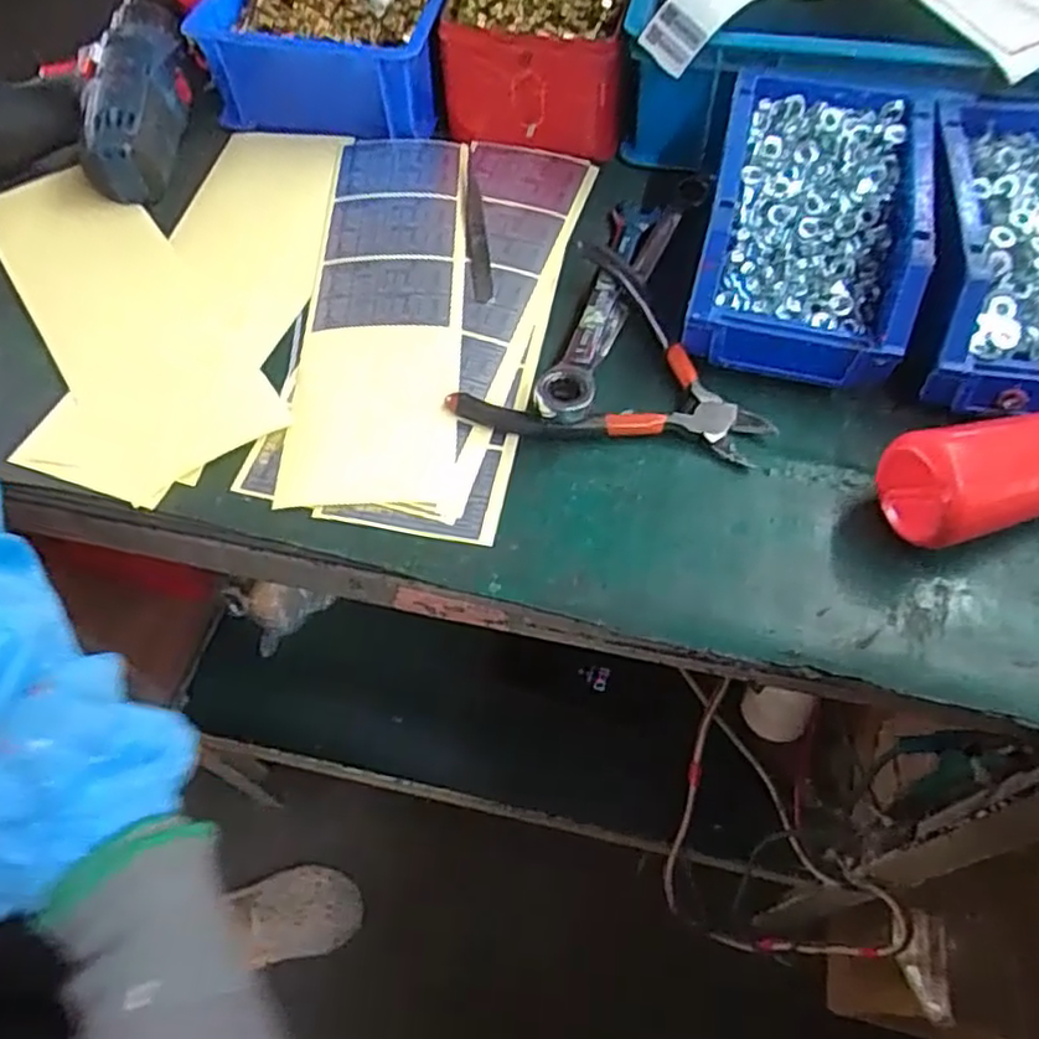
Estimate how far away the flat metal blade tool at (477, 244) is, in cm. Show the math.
Edge pixels: (468, 171), (485, 303)
Real size across the view: about 7.8 cm
Size in the image = sqrt((485 - 468)^2 + (303 - 171)^2) = 133 px
Focal length: about 800 px
Depth = focal length * real size / size in the image = 800 * 7.8 / 133 = 46.9 cm
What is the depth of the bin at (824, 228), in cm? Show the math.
Edge pixels: (811, 77), (813, 385)
Real size across the view: about 15.7 cm
Size in the image = sqrt((813 - 811)^2 + (385 - 77)^2) = 308 px
Depth = focal length * real size / size in the image = 800 * 15.7 / 308 = 40.8 cm
